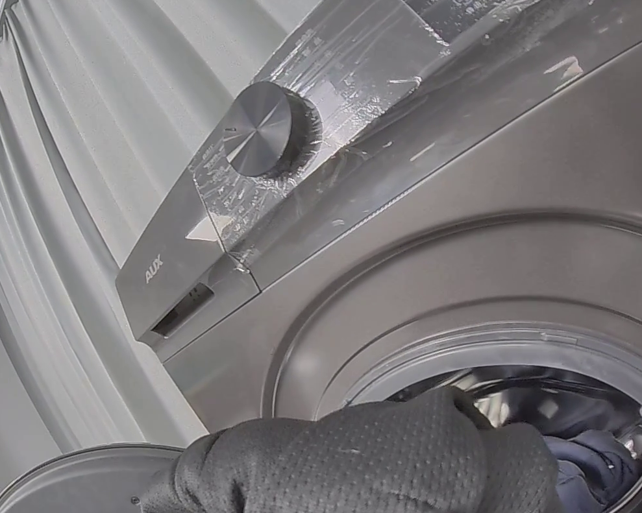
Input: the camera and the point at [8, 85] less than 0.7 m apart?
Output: No
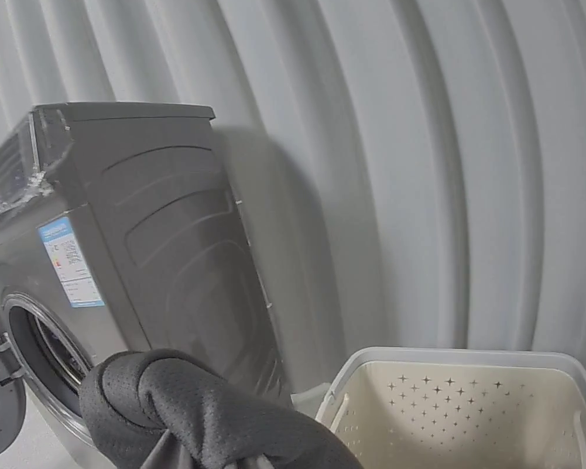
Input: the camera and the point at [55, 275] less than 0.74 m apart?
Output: Yes
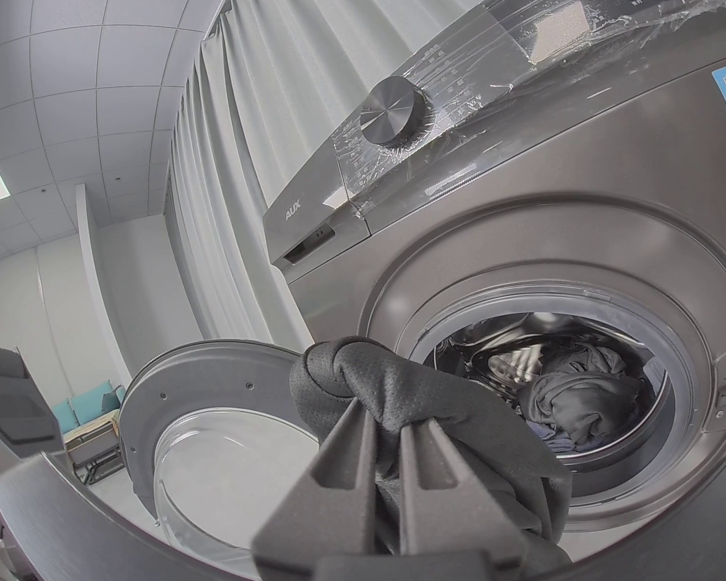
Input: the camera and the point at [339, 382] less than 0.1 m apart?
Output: Yes
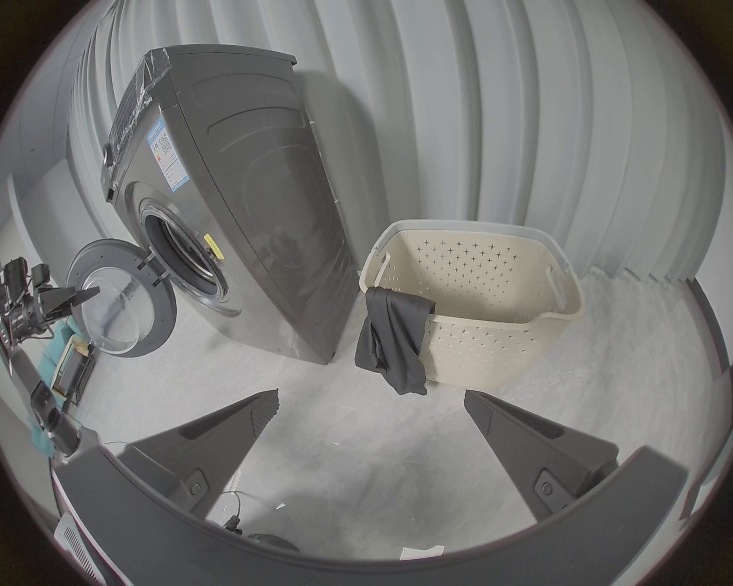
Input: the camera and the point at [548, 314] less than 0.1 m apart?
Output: No
